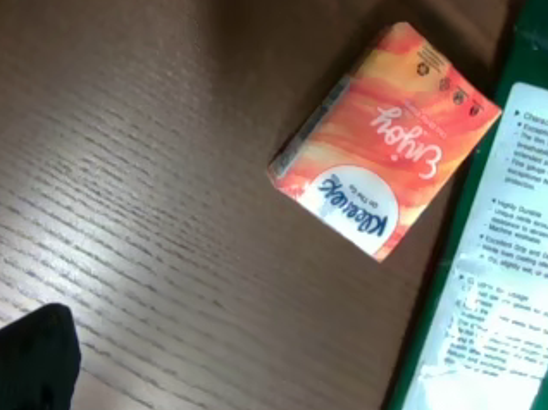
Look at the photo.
Q: If this image were displayed normally, would the small orange tissue pack at 381,145 show up on the right or left half?
A. left
B. right
A: B.
Q: Is a rightward sweep from the image centre the one that risks meeting the small orange tissue pack at 381,145?
A. yes
B. no
A: A.
